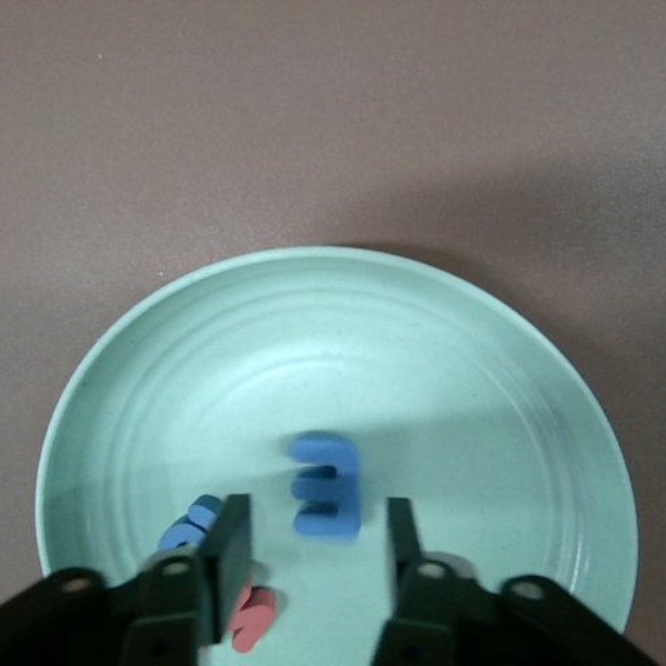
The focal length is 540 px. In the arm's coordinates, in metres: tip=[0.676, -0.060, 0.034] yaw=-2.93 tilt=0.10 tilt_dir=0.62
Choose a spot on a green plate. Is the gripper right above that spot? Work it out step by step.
Green plate: pixel (274, 346)
Going straight down, the gripper lands at: (328, 507)
Error right in the picture ≈ -0.018 m
Error up in the picture ≈ 0.057 m
Picture right, in the arm's axes = (cos(yaw), sin(yaw)) = (cos(-2.93), sin(-2.93)) = (-0.978, -0.210)
Picture up, in the arm's axes = (-sin(yaw), cos(yaw)) = (0.210, -0.978)
Move = error right × picture right + error up × picture up = -0.018 × (-0.978, -0.210) + 0.057 × (0.210, -0.978) = (0.030, -0.052) m
Goal = tip + move = (0.676, -0.060) + (0.030, -0.052) = (0.706, -0.112) m
Length of the move = √(0.030² + (-0.052)²) = 0.060 m
Lined up (within 0.02 m)? 0.060 ≥ 0.02, so no
